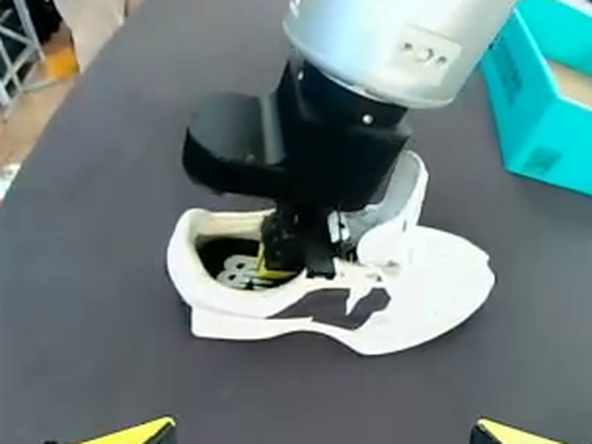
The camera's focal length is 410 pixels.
For the spot at pixel (106, 217) and the spot at pixel (322, 131), whose distance to the camera is larger? Answer: spot at pixel (106, 217)
For this image, determine the depth of the spot at pixel (74, 306). (in centimeters) Answer: 36.8
Report the depth value at the spot at pixel (82, 63). (in centimeters) Answer: 103.2
How distant is the spot at pixel (74, 306) from the spot at pixel (82, 63) (centimeters)? Answer: 95.8
what is distance of the spot at pixel (528, 59) to the camera
(in centimeters) Answer: 44.1
